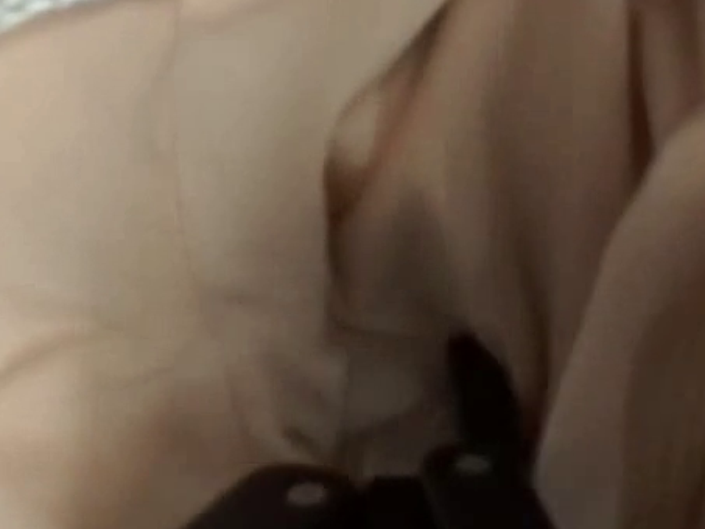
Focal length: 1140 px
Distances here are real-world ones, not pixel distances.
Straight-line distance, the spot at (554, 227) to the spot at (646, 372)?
2.2 cm.
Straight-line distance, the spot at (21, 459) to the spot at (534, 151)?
8.5 cm.
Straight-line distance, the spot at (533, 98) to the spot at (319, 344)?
4.5 cm.
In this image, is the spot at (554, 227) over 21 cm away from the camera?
No.
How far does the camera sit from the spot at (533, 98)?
14.8 cm.
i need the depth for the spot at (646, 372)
14.2 cm.
